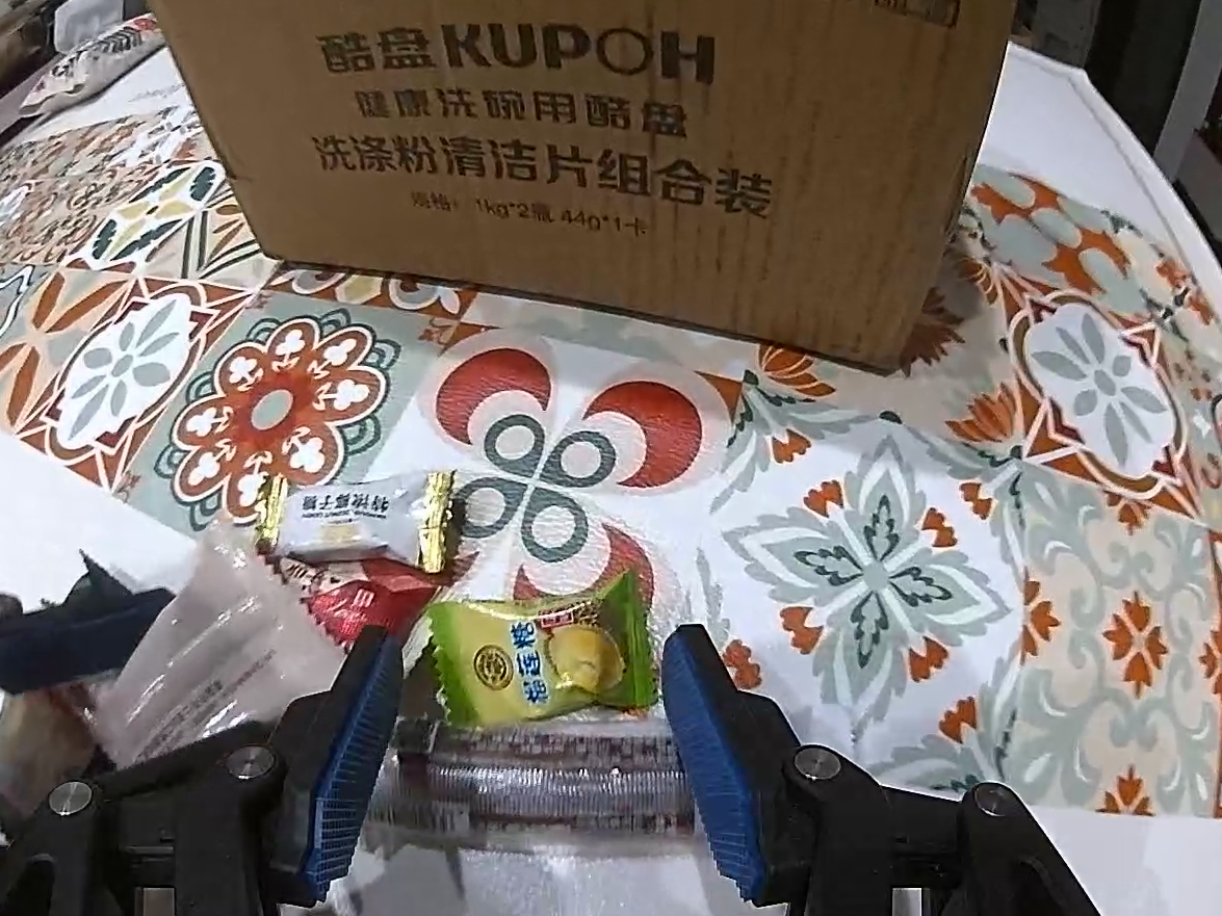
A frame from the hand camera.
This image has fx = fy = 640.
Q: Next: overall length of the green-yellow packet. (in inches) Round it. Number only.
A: 2
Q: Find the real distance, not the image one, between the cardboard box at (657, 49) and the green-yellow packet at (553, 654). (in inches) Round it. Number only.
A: 5
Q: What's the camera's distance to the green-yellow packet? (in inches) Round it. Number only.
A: 5
